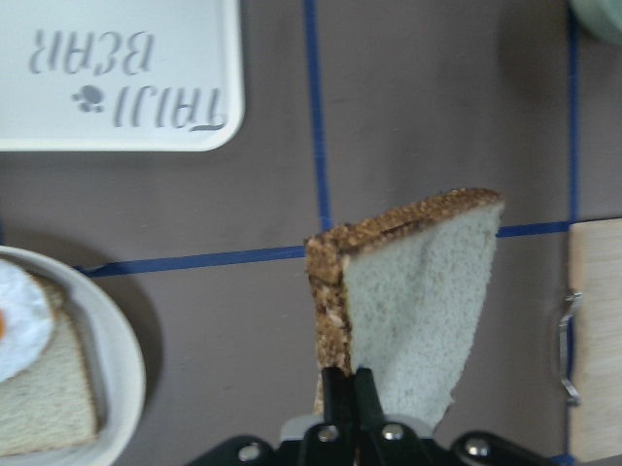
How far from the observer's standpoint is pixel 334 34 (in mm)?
355

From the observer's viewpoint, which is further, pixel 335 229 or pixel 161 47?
pixel 161 47

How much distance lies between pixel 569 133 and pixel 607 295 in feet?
0.519

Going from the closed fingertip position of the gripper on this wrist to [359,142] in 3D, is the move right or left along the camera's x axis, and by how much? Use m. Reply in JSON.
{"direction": "right", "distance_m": 0.026}

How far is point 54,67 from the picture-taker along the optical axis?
0.316 metres

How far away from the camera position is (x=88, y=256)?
33.9 centimetres

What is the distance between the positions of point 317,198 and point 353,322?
243mm

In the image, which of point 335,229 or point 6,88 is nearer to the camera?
point 335,229

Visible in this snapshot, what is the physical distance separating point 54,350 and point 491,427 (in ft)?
1.264

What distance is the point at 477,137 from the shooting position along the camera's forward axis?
1.281 feet

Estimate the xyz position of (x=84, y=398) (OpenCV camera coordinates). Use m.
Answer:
(-0.168, 0.122, 0.332)

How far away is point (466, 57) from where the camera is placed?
379mm

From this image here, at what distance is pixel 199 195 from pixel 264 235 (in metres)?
0.059

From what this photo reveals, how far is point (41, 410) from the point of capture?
32.8cm

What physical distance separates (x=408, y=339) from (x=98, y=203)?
0.884ft

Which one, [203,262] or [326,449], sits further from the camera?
[203,262]

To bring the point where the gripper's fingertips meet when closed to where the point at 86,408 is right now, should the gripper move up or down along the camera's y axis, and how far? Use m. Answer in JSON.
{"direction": "down", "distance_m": 0.072}

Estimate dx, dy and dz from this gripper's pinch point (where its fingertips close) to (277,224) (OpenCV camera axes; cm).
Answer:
(-4.0, -6.4, 20.5)

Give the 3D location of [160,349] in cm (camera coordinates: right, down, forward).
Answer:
(-12.1, 9.2, 35.9)

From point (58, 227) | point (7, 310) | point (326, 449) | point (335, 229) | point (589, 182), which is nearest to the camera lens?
point (326, 449)

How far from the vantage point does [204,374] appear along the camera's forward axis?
0.369 meters

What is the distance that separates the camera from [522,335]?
0.426 meters

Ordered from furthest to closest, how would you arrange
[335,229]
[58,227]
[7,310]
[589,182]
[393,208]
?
[589,182]
[393,208]
[58,227]
[7,310]
[335,229]

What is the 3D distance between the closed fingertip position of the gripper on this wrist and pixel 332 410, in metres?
0.034

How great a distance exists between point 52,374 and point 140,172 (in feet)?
0.524

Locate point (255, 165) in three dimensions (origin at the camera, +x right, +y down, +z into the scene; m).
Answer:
(-0.045, -0.053, 0.355)

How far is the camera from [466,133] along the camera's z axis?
0.388 meters
